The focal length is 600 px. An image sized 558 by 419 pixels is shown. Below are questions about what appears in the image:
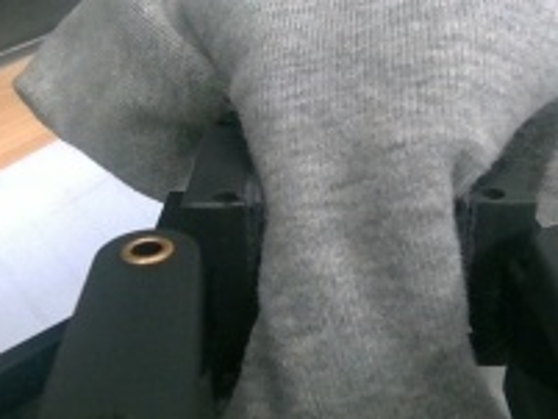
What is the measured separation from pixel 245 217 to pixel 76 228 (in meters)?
0.35

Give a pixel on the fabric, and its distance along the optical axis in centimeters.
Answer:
(381, 142), 8.1 centimeters

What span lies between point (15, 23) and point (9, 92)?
102.8cm

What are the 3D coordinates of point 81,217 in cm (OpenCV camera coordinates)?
(-13.1, 0.5, 40.9)

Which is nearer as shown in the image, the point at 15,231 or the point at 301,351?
the point at 301,351

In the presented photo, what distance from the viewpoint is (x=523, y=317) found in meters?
0.08

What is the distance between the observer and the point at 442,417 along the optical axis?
0.256 ft

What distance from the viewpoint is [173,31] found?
0.10 m

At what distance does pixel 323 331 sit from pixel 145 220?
34.9cm

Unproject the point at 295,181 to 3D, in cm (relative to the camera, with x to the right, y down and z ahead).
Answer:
(0.2, -0.4, 8.3)

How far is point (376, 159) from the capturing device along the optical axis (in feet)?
0.26

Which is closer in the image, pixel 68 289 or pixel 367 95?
pixel 367 95

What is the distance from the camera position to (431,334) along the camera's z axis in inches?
3.04

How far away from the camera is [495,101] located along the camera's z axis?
3.29 inches

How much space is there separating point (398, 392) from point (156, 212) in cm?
35.3

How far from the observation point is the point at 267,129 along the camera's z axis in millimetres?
85

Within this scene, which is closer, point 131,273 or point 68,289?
point 131,273

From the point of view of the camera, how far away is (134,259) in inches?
3.01
